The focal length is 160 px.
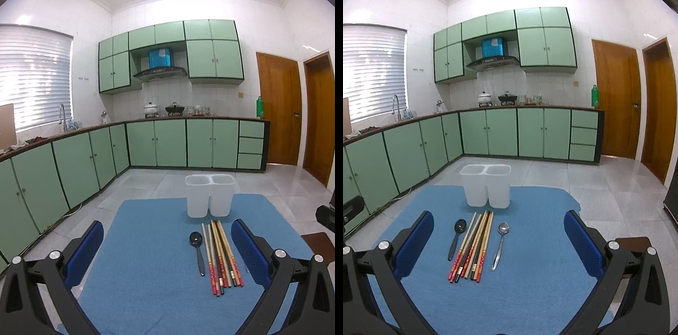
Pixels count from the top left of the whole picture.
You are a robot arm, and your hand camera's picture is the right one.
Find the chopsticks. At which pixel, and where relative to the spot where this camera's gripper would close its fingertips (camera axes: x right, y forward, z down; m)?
[473, 246], offset (-0.077, 0.202, 0.149)

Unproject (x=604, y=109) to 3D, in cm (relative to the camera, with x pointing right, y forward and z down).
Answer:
(152.5, 208.0, -92.3)

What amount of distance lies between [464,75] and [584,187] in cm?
229.8

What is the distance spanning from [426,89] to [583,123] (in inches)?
95.48

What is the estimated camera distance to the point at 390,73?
1356mm

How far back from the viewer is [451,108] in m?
2.789

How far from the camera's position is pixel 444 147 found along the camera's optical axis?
1.999 metres

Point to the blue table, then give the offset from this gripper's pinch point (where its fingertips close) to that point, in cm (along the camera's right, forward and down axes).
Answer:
[524, 284], offset (4.0, 12.1, 19.3)

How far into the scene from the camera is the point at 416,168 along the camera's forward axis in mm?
1530

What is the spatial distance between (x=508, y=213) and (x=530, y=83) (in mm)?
2358

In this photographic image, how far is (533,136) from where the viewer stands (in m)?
2.099

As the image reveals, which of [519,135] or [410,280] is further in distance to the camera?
[519,135]

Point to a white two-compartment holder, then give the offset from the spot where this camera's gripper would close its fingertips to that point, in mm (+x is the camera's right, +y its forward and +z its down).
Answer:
[486, 190], offset (-66, 345, 31)

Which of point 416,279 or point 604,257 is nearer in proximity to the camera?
point 604,257

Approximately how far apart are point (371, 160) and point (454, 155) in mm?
1329

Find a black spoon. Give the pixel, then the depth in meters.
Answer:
(456, 238), 0.351 meters

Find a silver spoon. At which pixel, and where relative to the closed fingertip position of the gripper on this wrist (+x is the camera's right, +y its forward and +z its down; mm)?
(500, 243), offset (-15, 222, 148)

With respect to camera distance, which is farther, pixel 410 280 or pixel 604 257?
pixel 410 280

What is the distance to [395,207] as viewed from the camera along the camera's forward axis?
121.0cm

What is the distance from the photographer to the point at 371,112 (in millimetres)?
1259

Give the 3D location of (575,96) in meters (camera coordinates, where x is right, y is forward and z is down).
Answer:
(1.038, 2.157, -1.101)

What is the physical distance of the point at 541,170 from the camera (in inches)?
75.69
